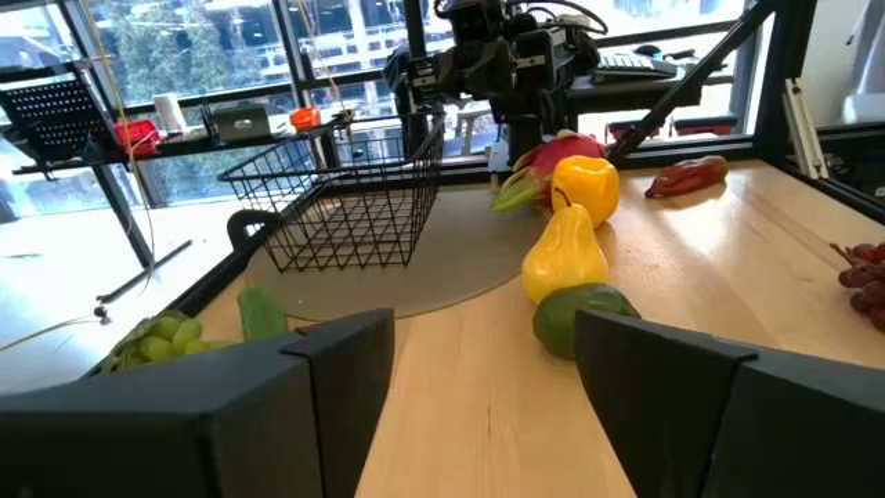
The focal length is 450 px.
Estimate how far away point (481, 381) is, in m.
0.33
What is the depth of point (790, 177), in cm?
64.2
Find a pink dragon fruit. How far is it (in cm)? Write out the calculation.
Pixel: (527, 186)
Endpoints: (502, 211), (585, 136)
Size in the image = √((585 - 502)² + (211 - 136)²) = 112 px
Actual size ≈ 15.1 cm
Distance from the camera = focal length · actual size / size in the image = 450 · 15.1 / 112 = 60.7 cm
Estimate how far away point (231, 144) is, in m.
2.19
